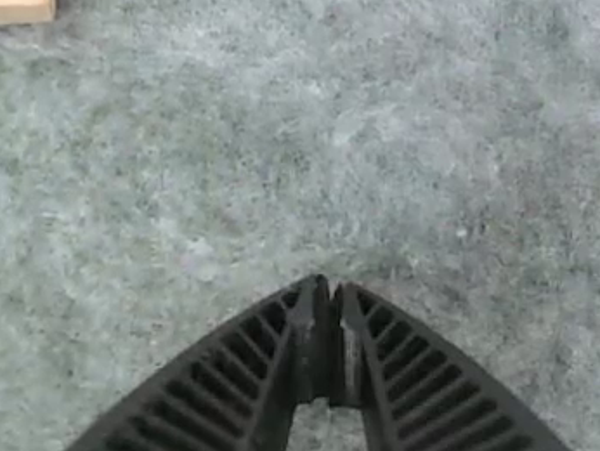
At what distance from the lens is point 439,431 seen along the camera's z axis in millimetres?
97

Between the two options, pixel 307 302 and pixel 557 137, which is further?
pixel 557 137

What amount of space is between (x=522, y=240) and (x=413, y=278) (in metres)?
0.026

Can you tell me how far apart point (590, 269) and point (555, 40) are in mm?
53

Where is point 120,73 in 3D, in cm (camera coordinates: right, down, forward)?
(-3.4, -2.9, 15.4)

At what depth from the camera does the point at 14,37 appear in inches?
5.99

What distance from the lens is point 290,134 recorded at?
0.518 feet

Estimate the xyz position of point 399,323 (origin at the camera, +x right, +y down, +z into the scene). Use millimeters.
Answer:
(15, 15, 120)

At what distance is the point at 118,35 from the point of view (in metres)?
0.156

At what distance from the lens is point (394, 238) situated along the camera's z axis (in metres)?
0.158

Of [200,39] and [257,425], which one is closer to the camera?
[257,425]

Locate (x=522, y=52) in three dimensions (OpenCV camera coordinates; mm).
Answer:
(50, -39, 172)

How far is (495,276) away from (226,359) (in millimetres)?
70

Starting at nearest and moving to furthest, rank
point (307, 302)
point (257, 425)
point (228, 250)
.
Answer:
point (257, 425) < point (307, 302) < point (228, 250)

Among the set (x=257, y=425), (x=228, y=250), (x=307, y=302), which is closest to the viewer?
(x=257, y=425)

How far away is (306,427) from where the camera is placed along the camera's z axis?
0.147 m

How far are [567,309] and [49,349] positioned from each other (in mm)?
101

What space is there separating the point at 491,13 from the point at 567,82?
2.4 centimetres

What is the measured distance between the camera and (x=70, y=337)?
0.143 metres

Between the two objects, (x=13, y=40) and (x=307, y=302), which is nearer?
(x=307, y=302)

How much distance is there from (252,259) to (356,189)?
2.5 cm

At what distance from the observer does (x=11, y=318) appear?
0.467ft

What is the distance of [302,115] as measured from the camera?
159 millimetres
